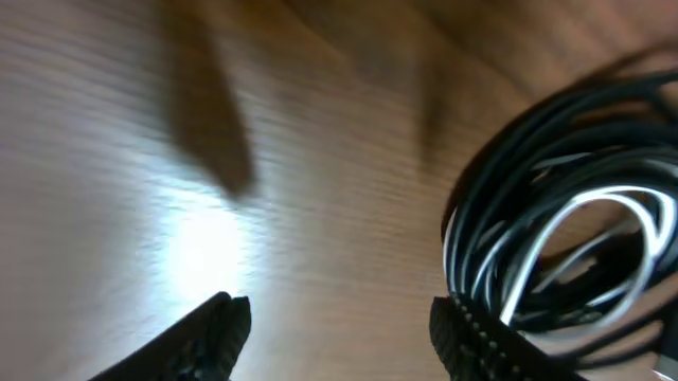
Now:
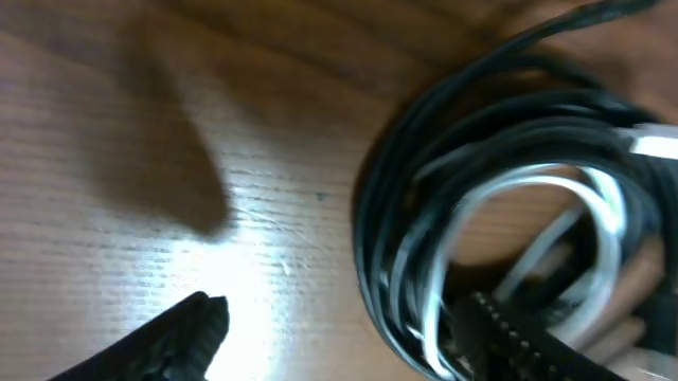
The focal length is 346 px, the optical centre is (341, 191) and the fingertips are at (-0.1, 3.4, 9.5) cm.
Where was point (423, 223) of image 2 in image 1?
[532, 215]
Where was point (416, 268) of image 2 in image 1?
[513, 252]
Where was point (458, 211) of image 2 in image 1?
[560, 210]
